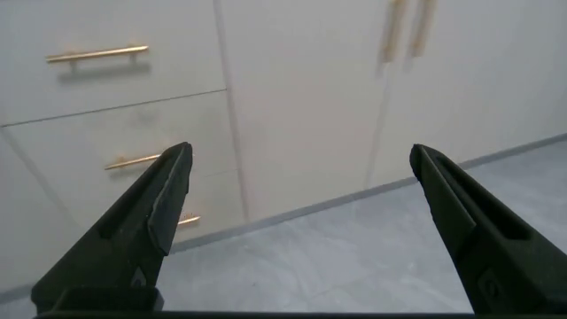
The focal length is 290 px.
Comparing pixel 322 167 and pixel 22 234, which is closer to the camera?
pixel 22 234

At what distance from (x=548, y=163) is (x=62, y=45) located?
180.2 cm

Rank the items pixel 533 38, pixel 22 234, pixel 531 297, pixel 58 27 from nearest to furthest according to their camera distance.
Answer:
pixel 531 297
pixel 58 27
pixel 22 234
pixel 533 38

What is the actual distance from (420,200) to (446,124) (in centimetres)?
30.3

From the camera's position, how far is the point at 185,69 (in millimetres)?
589

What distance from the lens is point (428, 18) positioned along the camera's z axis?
73.3 centimetres

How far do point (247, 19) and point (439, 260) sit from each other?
37.26 inches

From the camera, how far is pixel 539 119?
4.428 ft

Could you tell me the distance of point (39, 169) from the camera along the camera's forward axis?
1.951 ft

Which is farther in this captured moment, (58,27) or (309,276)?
(309,276)

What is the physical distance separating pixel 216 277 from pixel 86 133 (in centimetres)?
55.3

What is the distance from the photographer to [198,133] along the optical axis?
2.274 ft

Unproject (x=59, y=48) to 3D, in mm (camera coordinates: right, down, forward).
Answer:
(-372, -182, 484)

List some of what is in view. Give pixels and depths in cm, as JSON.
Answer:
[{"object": "drawers", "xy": [116, 97], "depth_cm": 57.0}]

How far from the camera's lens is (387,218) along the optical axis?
1.05 meters

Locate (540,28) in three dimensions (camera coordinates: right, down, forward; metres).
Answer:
(0.835, -0.412, 0.930)

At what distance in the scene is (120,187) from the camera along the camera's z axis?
0.70 metres

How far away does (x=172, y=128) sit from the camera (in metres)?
0.66
